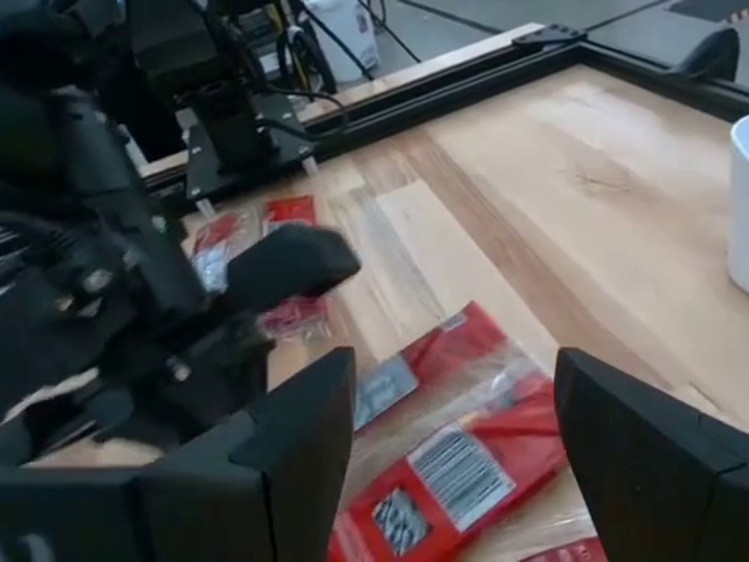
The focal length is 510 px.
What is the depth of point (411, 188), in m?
0.424
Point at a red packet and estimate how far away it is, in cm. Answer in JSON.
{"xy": [478, 467], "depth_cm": 22.3}
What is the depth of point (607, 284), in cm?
29.0
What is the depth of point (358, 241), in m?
0.383
